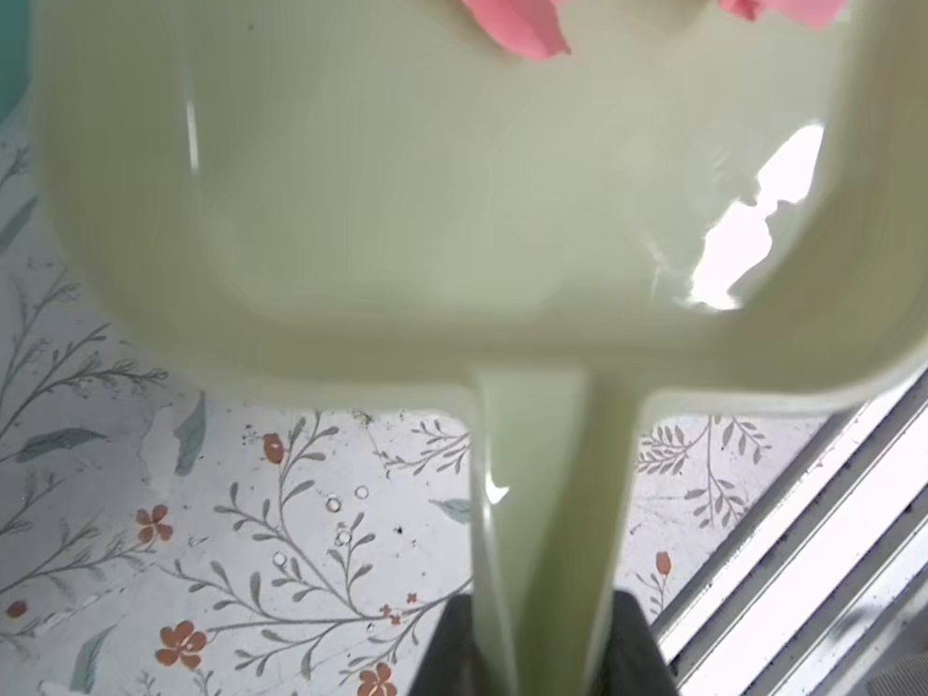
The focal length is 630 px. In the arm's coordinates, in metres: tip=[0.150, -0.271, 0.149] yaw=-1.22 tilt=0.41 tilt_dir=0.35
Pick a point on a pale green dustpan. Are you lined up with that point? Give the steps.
Pale green dustpan: pixel (423, 177)
Going straight down, the gripper lands at: (534, 635)
Offset right in the picture ≈ -0.016 m
Offset up in the picture ≈ 0.063 m
Picture right, in the arm's axes = (cos(yaw), sin(yaw)) = (cos(-1.22), sin(-1.22)) = (0.344, -0.939)
Picture up, in the arm's axes = (-sin(yaw), cos(yaw)) = (0.939, 0.344)
Move = offset right × picture right + offset up × picture up = -0.016 × (0.344, -0.939) + 0.063 × (0.939, 0.344) = (0.054, 0.037) m
New position = tip + move = (0.150, -0.271) + (0.054, 0.037) = (0.204, -0.234) m
Length of the move = √(0.054² + 0.037²) = 0.065 m
Lined up (within 0.02 m)? 0.065 ≥ 0.02, so no
